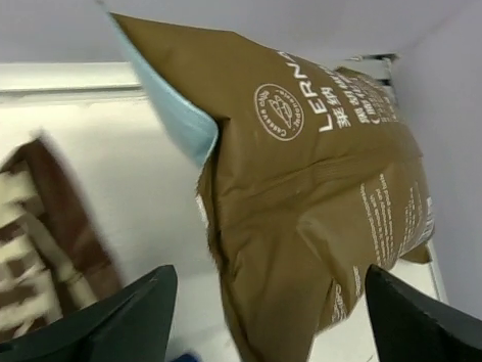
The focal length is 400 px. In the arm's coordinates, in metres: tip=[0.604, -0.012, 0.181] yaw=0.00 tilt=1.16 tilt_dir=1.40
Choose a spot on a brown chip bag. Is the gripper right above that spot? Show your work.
Brown chip bag: at (23, 262)
Going straight down, the gripper lands at: (188, 292)
Error right in the picture ~ -0.093 m
Error up in the picture ~ 0.006 m
Picture right, in the arm's axes = (cos(yaw), sin(yaw)) = (cos(0.00), sin(0.00)) = (1.000, 0.000)
Picture up, in the arm's axes = (-sin(yaw), cos(yaw)) = (0.000, 1.000)
Move = error right * picture right + error up * picture up = -0.093 * (1.000, 0.000) + 0.006 * (0.000, 1.000) = (-0.093, 0.006) m
Target = tip + move = (0.604, -0.012) + (-0.093, 0.006) = (0.511, -0.006) m
Distance to move = sqrt((-0.093)**2 + 0.006**2) = 0.093 m
Lined up (within 0.02 m)? 0.093 >= 0.02, so no
